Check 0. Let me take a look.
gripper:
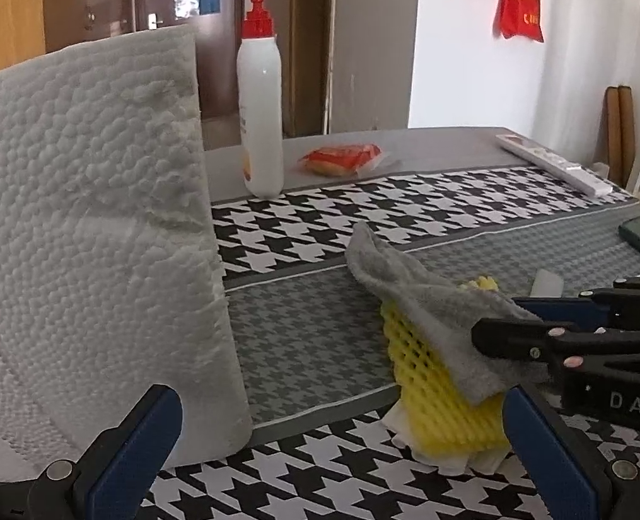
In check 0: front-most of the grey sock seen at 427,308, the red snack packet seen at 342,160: grey sock
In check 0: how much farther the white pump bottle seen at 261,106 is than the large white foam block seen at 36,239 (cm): 23.4
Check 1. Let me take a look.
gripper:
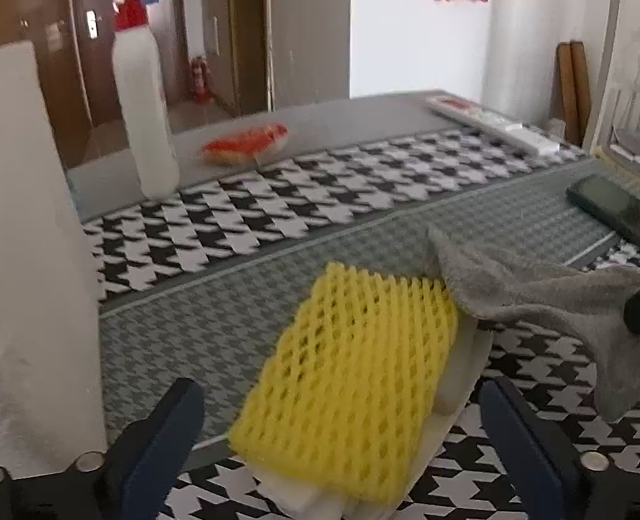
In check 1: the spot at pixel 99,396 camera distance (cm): 15.5
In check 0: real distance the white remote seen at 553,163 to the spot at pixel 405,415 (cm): 43.0
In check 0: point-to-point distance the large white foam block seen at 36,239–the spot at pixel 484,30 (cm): 163.4
